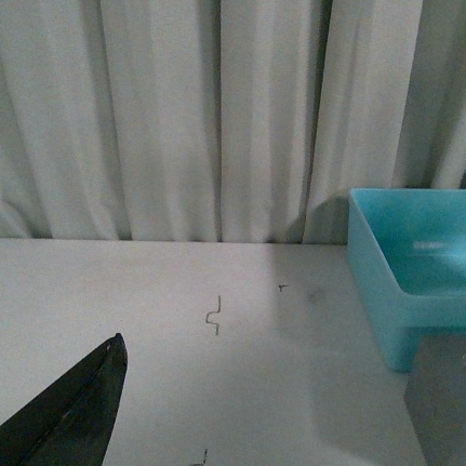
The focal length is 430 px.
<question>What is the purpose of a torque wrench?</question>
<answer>A torque wrench is used to tighten a fastener to a specified torque.</answer>
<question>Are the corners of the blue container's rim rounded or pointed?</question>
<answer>Rounded</answer>
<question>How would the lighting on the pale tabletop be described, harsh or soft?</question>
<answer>Soft, with faint shadows</answer>
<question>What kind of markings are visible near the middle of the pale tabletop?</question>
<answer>Thin, dark, jagged lines</answer>
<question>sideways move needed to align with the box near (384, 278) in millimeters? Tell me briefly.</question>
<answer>From here, 121 millimetres to the right.</answer>
